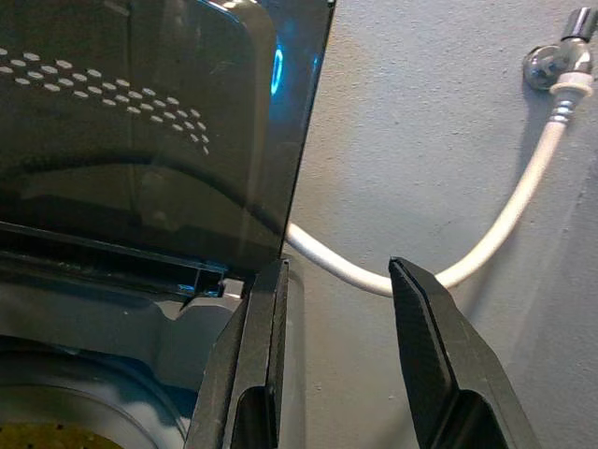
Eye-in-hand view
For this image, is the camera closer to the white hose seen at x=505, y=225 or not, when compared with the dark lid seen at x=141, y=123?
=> No
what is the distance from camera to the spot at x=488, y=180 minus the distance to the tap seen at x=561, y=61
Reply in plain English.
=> The spot at x=488, y=180 sits deeper in the scene than the tap seen at x=561, y=61, by 68 mm.
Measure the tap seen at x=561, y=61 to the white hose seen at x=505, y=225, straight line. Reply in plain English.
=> The actual distance between the tap seen at x=561, y=61 and the white hose seen at x=505, y=225 is close to 164 mm.
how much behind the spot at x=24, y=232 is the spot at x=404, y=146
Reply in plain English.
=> Relative to the spot at x=24, y=232, the spot at x=404, y=146 is further back by 117 mm.
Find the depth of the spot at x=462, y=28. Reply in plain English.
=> The spot at x=462, y=28 sits 382 mm from the camera.
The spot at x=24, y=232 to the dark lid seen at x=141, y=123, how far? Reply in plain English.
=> Going straight from the spot at x=24, y=232 to the dark lid seen at x=141, y=123 covers 132 mm.
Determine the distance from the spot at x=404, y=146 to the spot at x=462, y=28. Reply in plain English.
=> The vector from the spot at x=404, y=146 to the spot at x=462, y=28 has a length of 127 mm.
